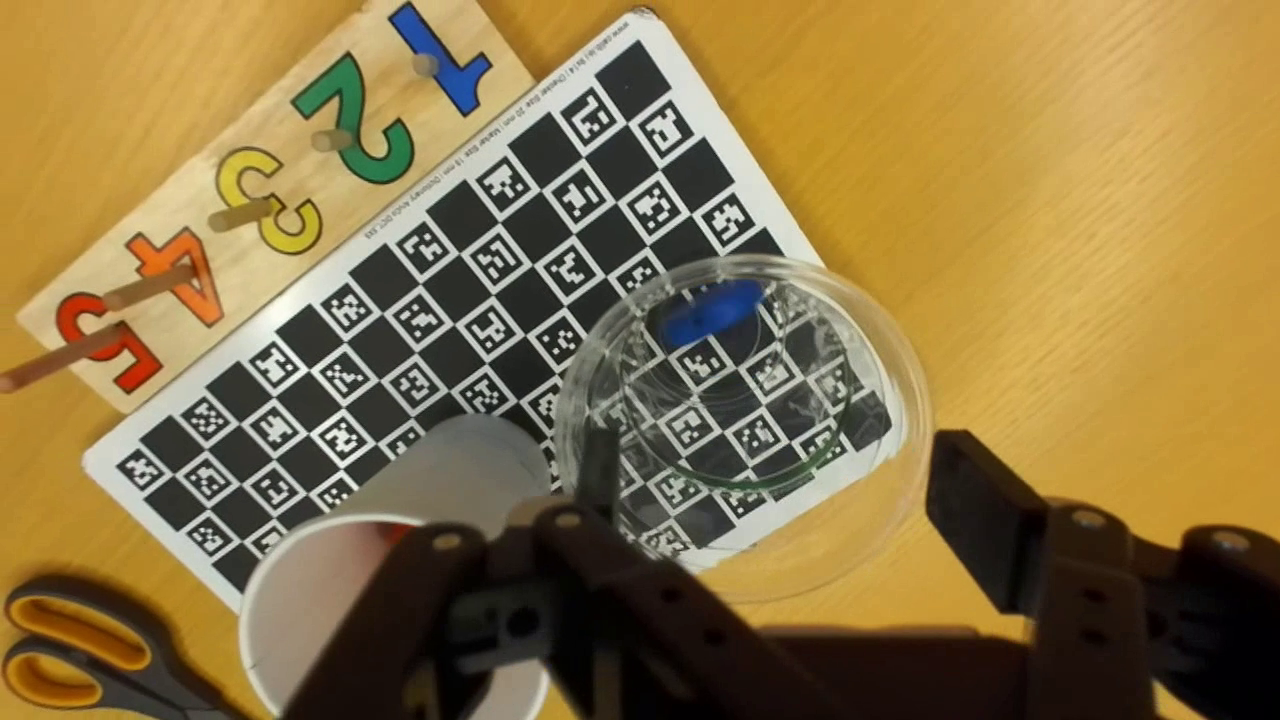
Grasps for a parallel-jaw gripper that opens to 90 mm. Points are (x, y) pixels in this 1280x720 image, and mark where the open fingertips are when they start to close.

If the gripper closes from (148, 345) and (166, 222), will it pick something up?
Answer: No

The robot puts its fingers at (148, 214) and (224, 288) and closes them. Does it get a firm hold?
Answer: No

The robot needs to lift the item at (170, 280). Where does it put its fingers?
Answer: [[88, 234], [217, 327]]

